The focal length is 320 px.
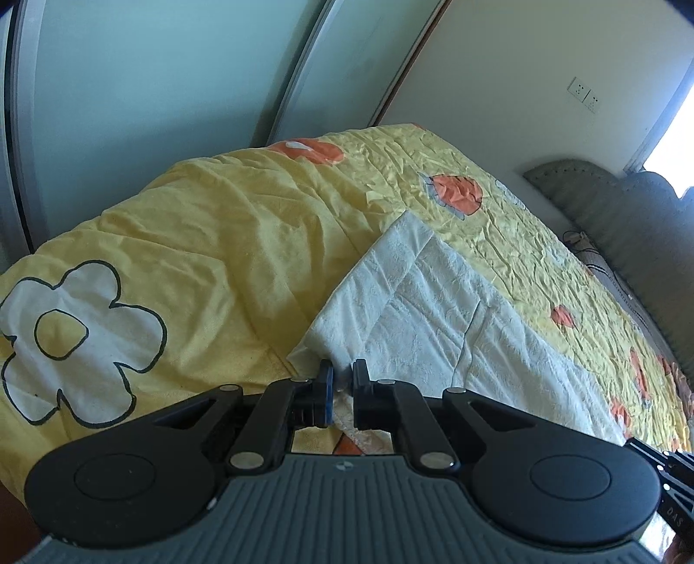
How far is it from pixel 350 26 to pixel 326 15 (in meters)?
0.154

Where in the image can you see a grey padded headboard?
(628, 225)

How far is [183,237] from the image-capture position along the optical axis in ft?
0.626

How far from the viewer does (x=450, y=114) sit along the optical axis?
1.295m

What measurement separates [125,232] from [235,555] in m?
0.203

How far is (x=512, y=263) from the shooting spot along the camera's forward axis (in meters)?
0.419

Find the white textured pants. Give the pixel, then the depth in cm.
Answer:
[433,312], 23.3 cm

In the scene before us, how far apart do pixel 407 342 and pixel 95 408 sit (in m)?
0.184

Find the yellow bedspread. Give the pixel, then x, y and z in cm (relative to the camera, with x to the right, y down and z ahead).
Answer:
[217,243], at (-8.1, -3.1, 19.9)

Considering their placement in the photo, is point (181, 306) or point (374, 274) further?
point (374, 274)

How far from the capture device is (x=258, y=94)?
72.7 cm

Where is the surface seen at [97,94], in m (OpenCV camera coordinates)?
(-0.424, -0.342, 0.359)

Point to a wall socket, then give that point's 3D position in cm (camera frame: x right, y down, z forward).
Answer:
[583,93], at (106.9, -87.7, 92.5)

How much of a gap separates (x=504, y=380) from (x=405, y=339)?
0.326 ft

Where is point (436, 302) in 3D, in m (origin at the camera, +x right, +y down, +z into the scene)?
(0.072, 0.008, 0.240)

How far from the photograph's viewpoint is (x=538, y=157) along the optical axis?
118.9cm

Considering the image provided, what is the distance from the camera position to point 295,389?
94 millimetres

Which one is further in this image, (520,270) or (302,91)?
(302,91)

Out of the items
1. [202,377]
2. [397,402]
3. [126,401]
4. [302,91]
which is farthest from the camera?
[302,91]

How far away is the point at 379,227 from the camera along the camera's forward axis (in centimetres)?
30.3

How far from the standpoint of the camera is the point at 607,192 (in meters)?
1.057
